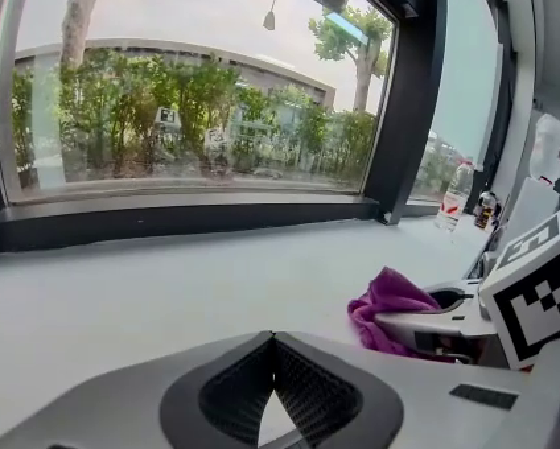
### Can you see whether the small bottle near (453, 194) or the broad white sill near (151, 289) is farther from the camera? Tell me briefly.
The small bottle.

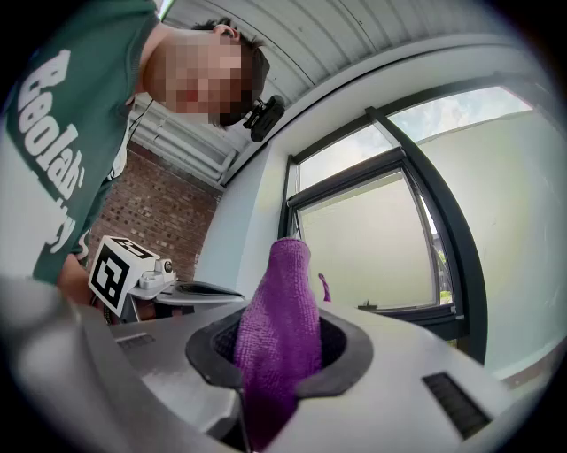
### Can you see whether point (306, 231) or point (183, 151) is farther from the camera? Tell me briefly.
Point (183, 151).

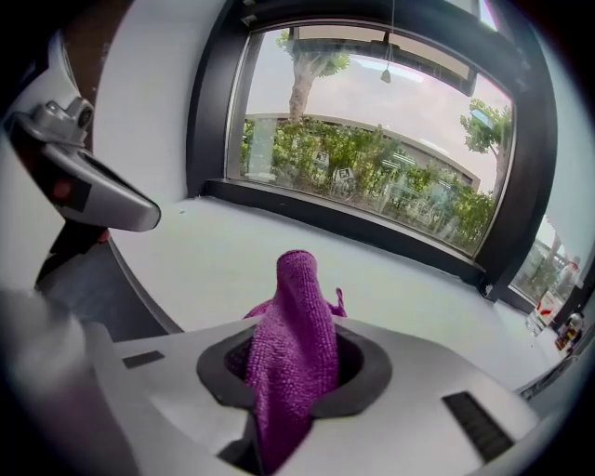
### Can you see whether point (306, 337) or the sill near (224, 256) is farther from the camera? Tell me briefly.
The sill near (224, 256).

